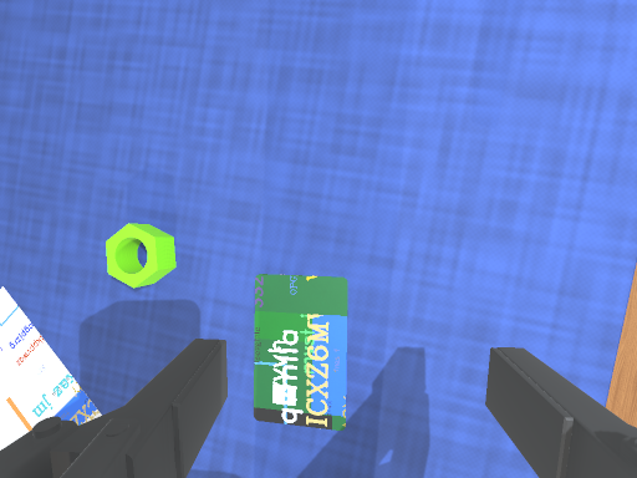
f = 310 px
camera to the surface at x=560, y=276 longer than camera to the nut at x=128, y=258? Answer yes or no. -> no
Tell me the distance from the viewpoint to the card at x=300, y=350. I need it in millimetres. No need to be exact. Digits only. -> 176
The surface at x=156, y=426 and the surface at x=268, y=173: which of them is farther from the lens? -> surface at x=268, y=173
Is the surface at x=120, y=237 more than 300 mm from where the picture was taken? Answer yes or no. -> no
Looking at this photo, what's the depth of the surface at x=479, y=49? I need it in millimetres. No need to be exact. Digits only. -> 160
What's the distance from my viewpoint to the surface at x=441, y=111? I need it in millimetres. No need to be exact. Digits only. -> 163
